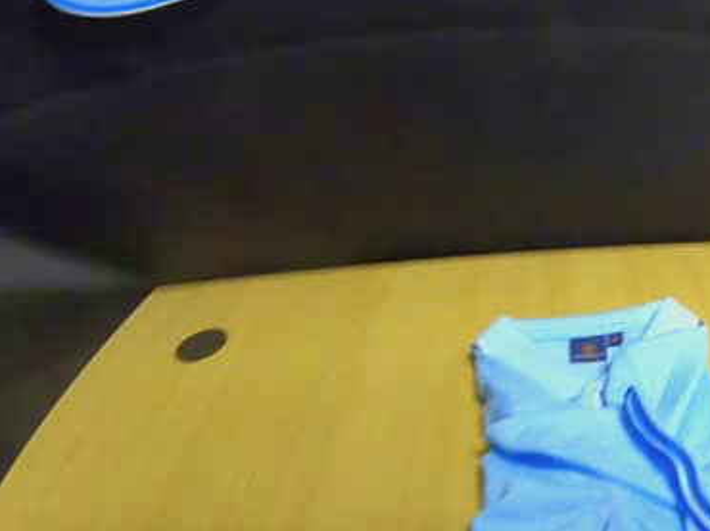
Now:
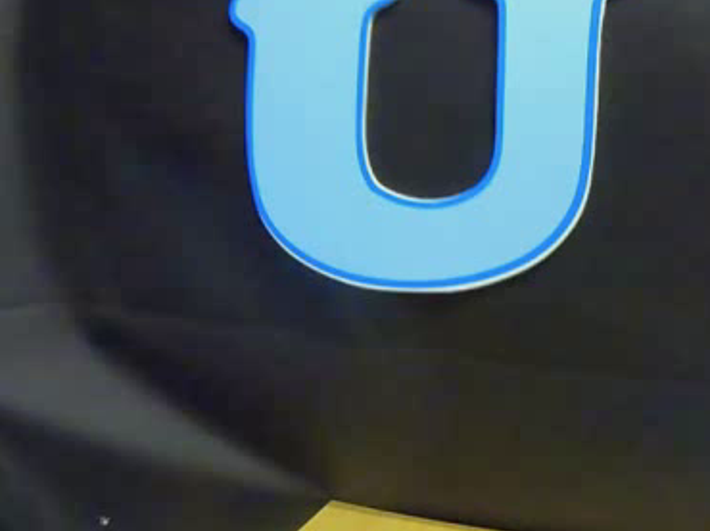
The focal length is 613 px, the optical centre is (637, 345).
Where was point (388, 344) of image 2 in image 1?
[170, 76]
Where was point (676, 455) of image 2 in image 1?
[475, 133]
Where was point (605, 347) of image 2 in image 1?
[378, 20]
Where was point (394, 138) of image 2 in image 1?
out of view
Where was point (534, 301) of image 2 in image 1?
out of view
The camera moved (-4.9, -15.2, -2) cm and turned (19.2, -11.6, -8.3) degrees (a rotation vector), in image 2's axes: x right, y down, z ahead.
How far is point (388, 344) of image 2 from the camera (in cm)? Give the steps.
Same point in image 1: (170, 76)
Lens distortion: too large to triangulate
Depth ≈ 49.0 cm
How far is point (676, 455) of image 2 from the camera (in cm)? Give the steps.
Same point in image 1: (475, 133)
Lens distortion: too large to triangulate
Depth ≈ 53.5 cm
